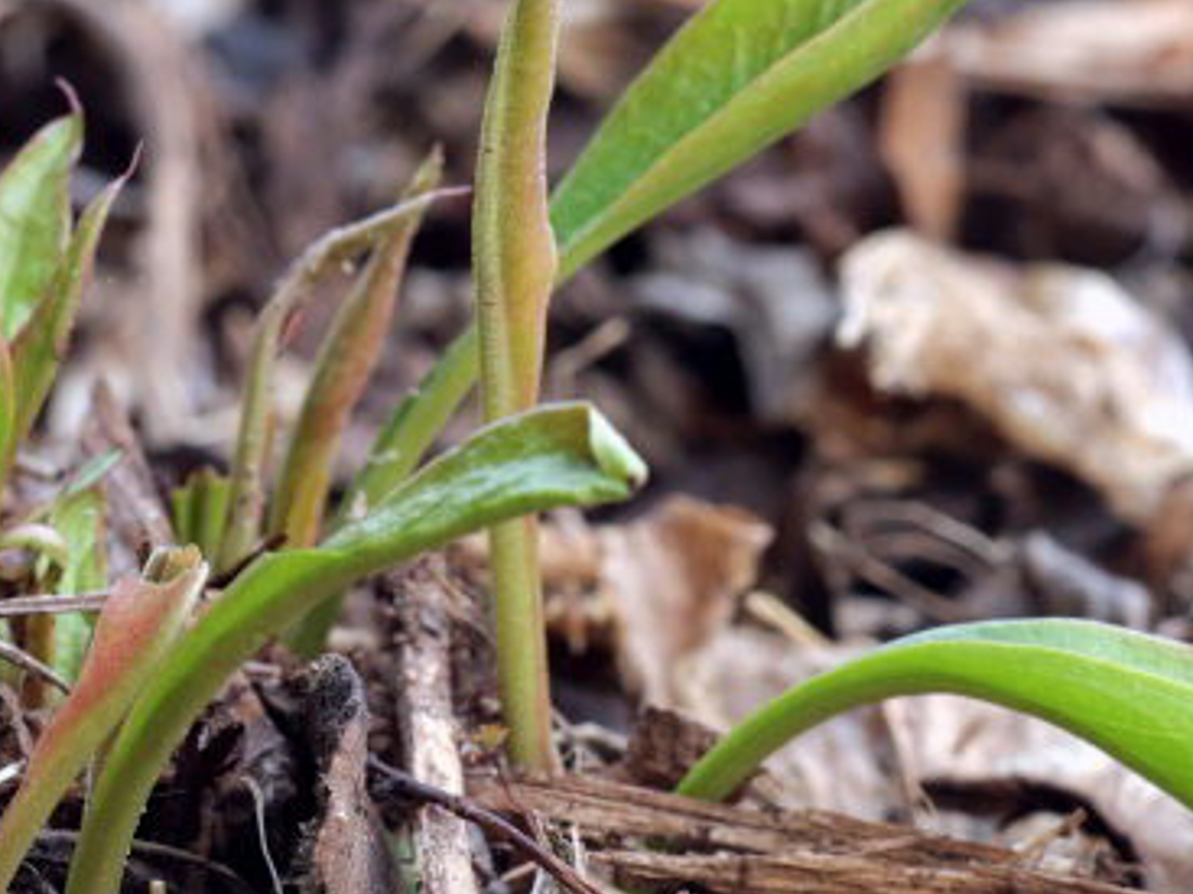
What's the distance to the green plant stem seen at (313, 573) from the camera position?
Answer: 26.9 centimeters
